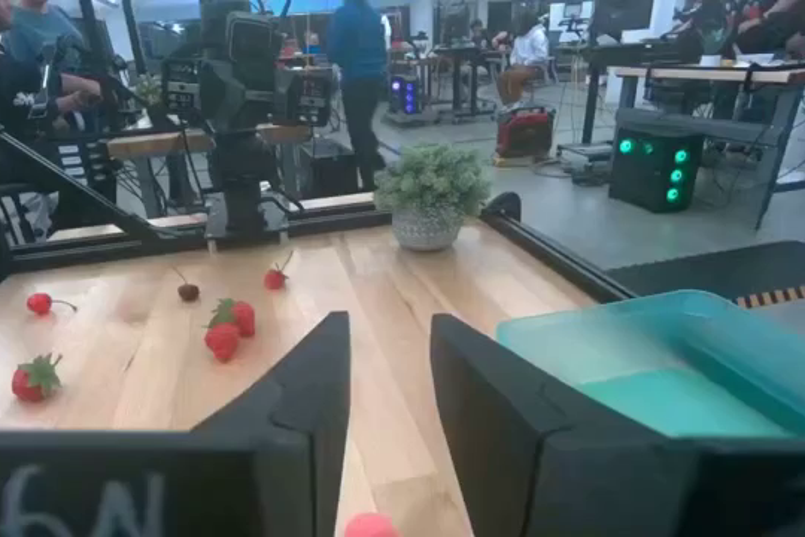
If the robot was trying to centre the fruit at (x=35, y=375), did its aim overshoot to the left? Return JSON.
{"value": "no"}
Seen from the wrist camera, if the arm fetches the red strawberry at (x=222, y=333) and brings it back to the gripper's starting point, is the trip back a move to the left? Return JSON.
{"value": "no"}
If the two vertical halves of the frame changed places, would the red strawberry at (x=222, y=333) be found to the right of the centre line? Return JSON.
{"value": "yes"}
